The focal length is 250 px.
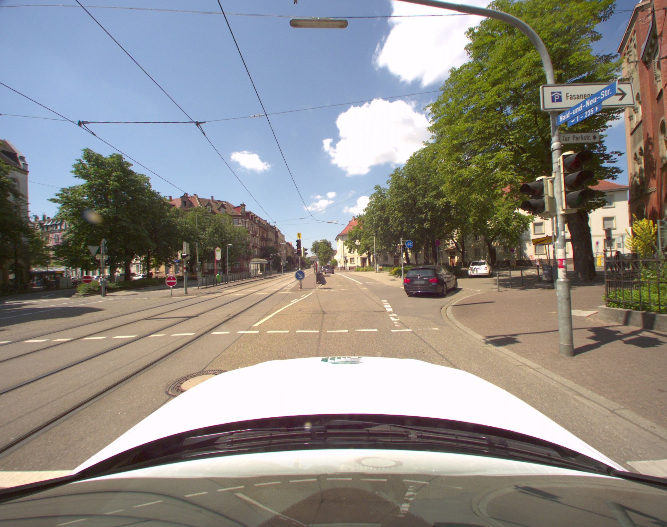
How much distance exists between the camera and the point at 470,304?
29.6ft

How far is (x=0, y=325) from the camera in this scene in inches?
332

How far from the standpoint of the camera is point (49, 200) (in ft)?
67.2

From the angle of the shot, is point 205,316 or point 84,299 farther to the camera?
point 84,299

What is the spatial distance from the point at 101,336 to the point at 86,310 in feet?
24.6

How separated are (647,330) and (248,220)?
2942 inches

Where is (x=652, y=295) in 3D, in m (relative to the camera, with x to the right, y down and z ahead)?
(6.47, 0.67, 5.13)

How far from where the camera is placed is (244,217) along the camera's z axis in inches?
2691

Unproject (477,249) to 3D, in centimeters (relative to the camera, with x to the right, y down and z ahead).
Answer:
(2691, -230, 4815)

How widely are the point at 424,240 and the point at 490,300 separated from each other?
19943 millimetres

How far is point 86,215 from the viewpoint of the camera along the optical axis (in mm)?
21845

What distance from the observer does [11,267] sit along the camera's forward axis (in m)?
31.5

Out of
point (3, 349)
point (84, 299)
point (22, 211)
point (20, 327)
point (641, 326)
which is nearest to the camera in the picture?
point (641, 326)

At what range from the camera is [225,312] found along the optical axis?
872 cm

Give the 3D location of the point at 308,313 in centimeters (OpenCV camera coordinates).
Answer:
(-97, 167, 826)

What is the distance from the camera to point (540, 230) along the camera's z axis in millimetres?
37261

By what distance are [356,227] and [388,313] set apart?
57459 millimetres

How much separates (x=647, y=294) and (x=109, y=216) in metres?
32.2

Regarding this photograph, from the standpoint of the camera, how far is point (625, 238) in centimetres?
618

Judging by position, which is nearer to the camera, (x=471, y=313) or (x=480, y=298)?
(x=471, y=313)

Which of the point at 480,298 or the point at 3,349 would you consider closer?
the point at 3,349

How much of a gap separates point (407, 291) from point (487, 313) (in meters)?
4.01

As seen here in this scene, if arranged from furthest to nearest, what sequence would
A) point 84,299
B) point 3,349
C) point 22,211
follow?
1. point 22,211
2. point 84,299
3. point 3,349
